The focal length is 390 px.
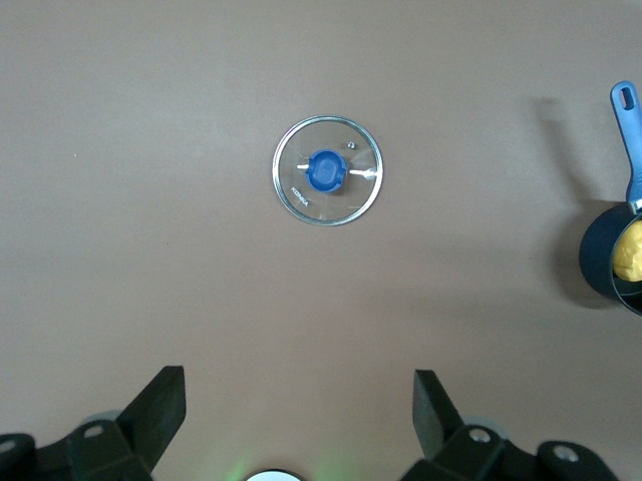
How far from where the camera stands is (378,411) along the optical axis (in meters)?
0.676

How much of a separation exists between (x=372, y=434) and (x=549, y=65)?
0.663 metres

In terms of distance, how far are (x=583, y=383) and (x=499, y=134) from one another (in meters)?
0.443

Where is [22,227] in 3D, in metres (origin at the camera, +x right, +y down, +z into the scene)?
(-0.508, -0.028, 0.648)

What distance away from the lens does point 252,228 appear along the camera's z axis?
2.079 ft

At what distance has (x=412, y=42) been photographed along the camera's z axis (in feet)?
1.902

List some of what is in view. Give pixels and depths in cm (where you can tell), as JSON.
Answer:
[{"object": "pot", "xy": [602, 252], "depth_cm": 55.8}, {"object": "lid", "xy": [328, 173], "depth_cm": 55.8}, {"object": "potato", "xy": [629, 253]}]

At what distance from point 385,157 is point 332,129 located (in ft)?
0.307

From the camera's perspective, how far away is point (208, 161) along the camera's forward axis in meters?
0.619

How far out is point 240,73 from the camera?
1.955ft

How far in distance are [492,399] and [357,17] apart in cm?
65.7

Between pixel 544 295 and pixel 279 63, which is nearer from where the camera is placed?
pixel 279 63

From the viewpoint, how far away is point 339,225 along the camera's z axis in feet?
2.058

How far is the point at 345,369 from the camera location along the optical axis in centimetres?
66.6

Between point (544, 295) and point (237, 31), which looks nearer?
point (237, 31)

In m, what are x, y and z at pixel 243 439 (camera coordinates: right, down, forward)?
(-0.146, 0.351, 0.696)

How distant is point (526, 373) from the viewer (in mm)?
655
